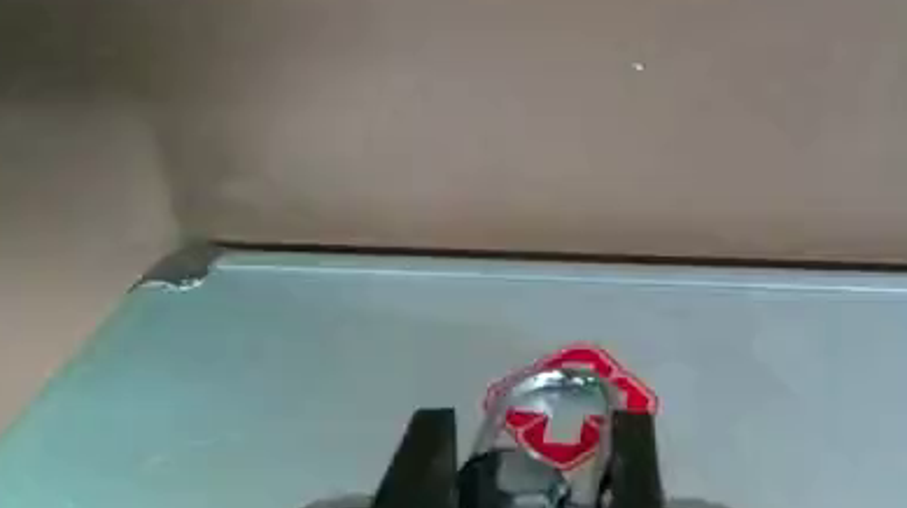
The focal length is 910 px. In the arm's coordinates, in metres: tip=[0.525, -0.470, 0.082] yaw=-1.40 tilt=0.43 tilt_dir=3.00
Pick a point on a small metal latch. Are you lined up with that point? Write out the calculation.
Small metal latch: pixel (528, 481)
Where the gripper would land: (546, 423)
Error right in the image ~ 0.002 m
Error up in the image ~ 0.010 m, after correcting for the viewing angle (in raw pixels, the point is below the landing spot)
Image right, in the arm's axes = (cos(yaw), sin(yaw)) = (cos(-1.40), sin(-1.40)) = (0.170, -0.985)
Image up, in the arm's axes = (-sin(yaw), cos(yaw)) = (0.985, 0.170)
Move = error right * image right + error up * image up = 0.002 * (0.170, -0.985) + 0.010 * (0.985, 0.170) = (0.010, 0.000) m
Target = tip + move = (0.525, -0.470) + (0.010, 0.000) = (0.535, -0.470) m
Distance to move = sqrt(0.010**2 + 0.000**2) = 0.010 m
Lined up (within 0.02 m)? 0.010 < 0.02, so yes
